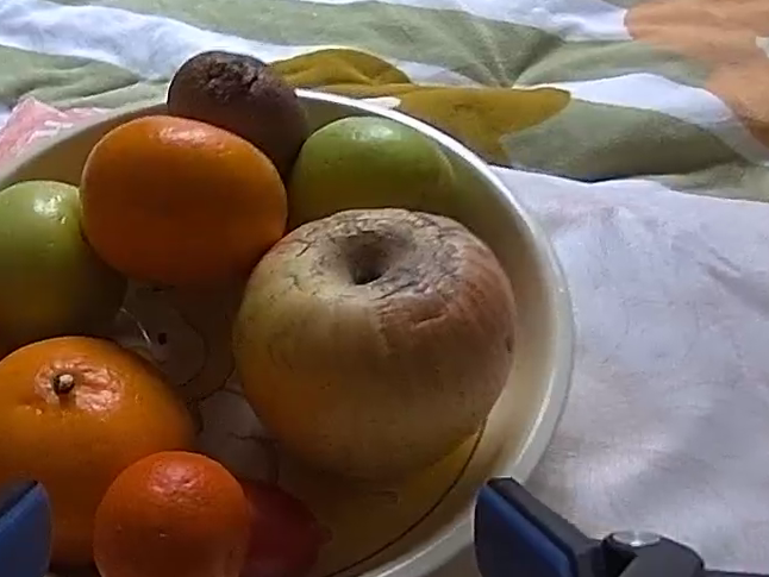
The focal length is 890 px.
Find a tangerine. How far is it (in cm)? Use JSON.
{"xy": [174, 516], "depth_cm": 18.8}
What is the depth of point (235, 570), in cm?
19.3
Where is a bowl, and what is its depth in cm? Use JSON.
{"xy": [393, 538], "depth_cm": 22.0}
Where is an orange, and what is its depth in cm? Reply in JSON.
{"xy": [181, 205], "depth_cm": 23.6}
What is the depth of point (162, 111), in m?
0.316
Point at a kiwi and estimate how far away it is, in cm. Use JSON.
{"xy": [227, 92], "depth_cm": 27.2}
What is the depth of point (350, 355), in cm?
20.7
